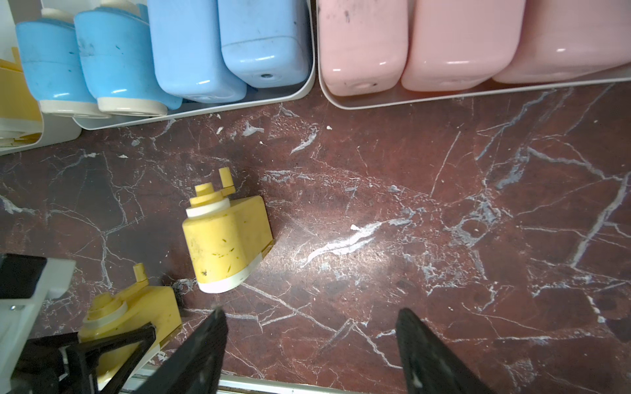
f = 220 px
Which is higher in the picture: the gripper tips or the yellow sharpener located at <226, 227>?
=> The yellow sharpener located at <226, 227>.
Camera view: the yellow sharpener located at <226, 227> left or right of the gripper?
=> Left.
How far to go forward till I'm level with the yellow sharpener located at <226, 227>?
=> 8.9 centimetres.
